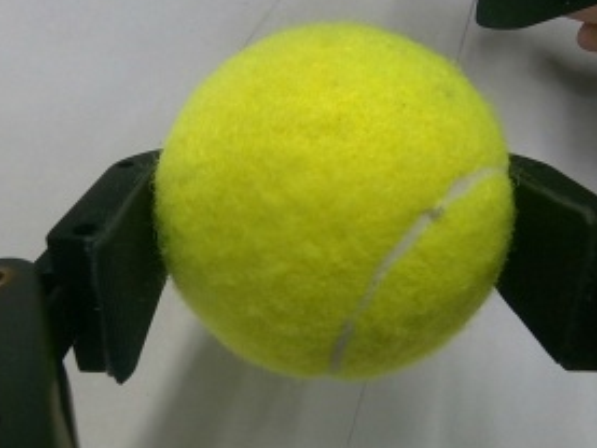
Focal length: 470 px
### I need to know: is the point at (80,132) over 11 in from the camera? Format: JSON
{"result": false}

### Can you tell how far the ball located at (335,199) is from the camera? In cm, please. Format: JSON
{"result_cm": 5.7}

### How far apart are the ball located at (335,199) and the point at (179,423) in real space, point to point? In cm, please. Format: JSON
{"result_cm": 9.3}

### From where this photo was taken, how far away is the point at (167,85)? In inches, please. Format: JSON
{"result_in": 7.3}

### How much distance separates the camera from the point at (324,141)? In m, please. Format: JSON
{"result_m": 0.057}

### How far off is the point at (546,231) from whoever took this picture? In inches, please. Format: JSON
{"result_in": 3.0}

